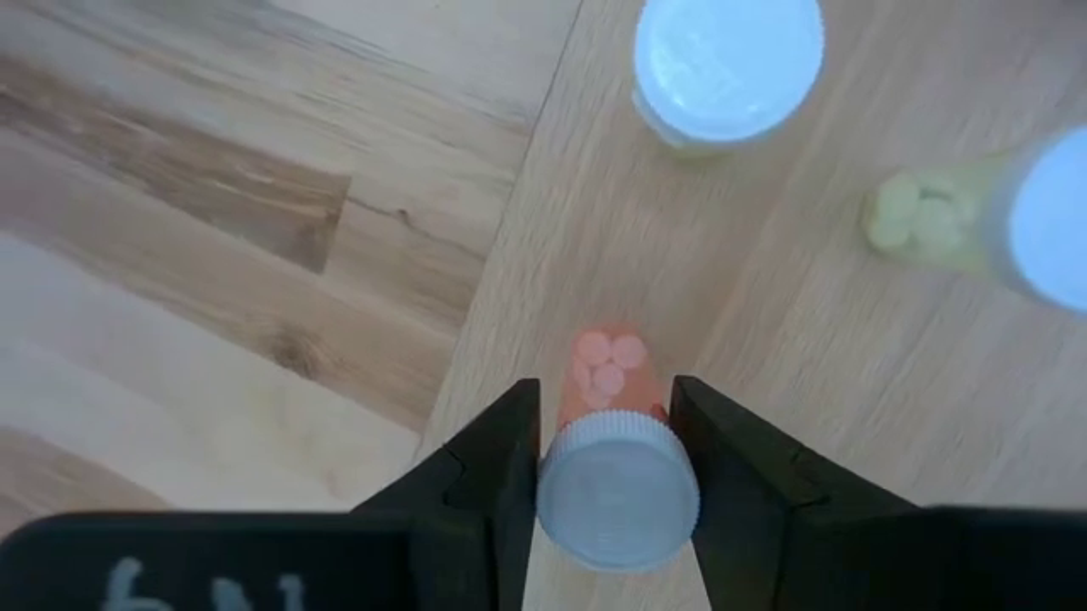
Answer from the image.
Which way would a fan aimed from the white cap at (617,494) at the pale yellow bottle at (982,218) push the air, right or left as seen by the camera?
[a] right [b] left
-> a
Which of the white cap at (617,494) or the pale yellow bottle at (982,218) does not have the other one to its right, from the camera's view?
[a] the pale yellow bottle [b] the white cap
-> a
